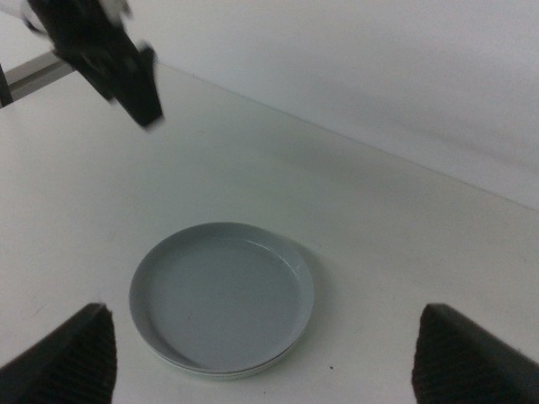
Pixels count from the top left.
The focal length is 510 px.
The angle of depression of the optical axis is 42°.
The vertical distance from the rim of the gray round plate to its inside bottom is 14 mm.
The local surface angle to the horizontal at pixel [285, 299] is 1°.
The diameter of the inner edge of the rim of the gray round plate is 175 mm.
